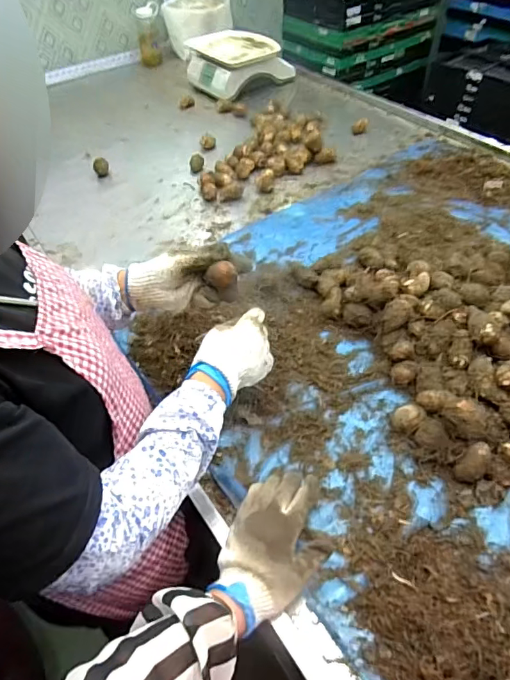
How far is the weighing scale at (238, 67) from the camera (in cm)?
155.5
